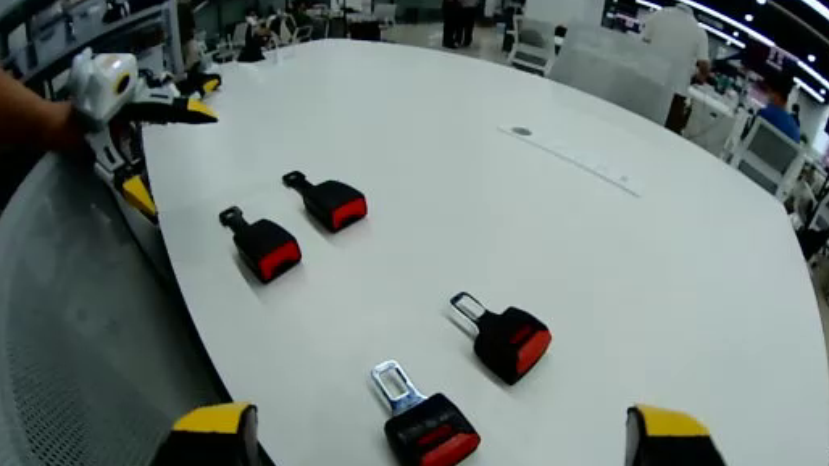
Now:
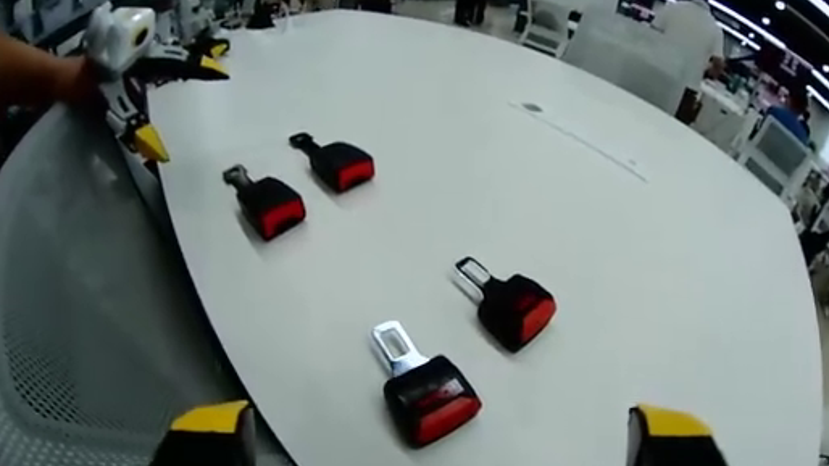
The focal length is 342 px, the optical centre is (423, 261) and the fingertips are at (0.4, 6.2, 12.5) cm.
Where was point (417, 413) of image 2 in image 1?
[418, 450]
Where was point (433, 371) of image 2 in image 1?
[431, 409]
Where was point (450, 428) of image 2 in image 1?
[451, 463]
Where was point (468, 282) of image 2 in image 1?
[463, 318]
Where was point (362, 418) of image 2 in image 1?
[366, 455]
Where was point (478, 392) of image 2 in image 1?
[476, 428]
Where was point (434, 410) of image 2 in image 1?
[434, 447]
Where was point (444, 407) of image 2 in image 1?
[444, 443]
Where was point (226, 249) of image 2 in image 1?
[226, 293]
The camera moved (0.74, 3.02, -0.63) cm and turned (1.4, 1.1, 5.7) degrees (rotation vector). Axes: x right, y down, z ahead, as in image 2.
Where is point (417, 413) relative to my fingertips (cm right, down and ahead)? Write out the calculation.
Same point in image 1: (418, 450)
Lens distortion: too large to triangulate
Depth ≈ 18.7 cm
Right of the camera ≈ -0.4 cm
Down from the camera ≈ 8.9 cm
Offset = (right, down, depth) - fingertips = (-0.4, 8.9, 18.7) - (0.4, 6.2, 12.5) = (-0.8, 2.7, 6.2) cm
Between the fingers? no
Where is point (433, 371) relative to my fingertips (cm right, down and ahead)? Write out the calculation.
Same point in image 1: (431, 409)
Lens distortion: too large to triangulate
Depth ≈ 20.7 cm
Right of the camera ≈ 0.6 cm
Down from the camera ≈ 6.9 cm
Offset = (right, down, depth) - fingertips = (0.6, 6.9, 20.7) - (0.4, 6.2, 12.5) = (0.2, 0.7, 8.2) cm
Between the fingers? no
